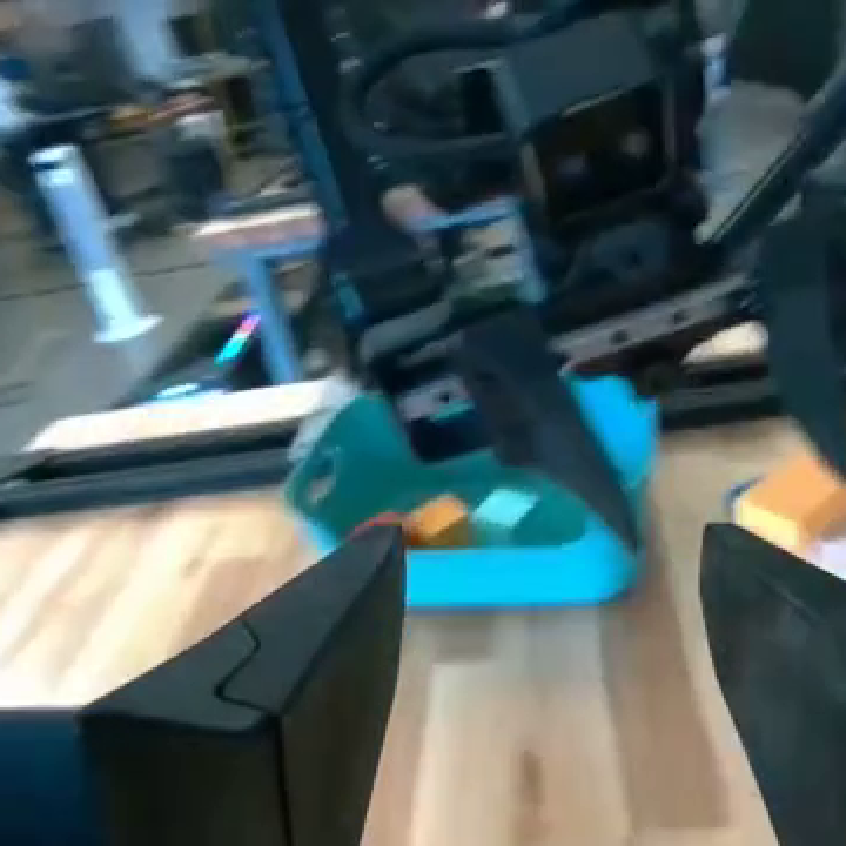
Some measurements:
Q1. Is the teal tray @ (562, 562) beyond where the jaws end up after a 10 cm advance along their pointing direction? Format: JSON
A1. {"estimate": true}

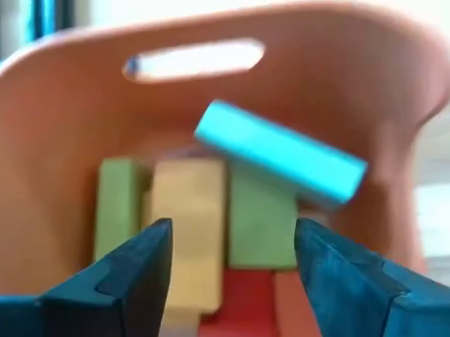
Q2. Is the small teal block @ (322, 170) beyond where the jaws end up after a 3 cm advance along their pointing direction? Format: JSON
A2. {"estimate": false}

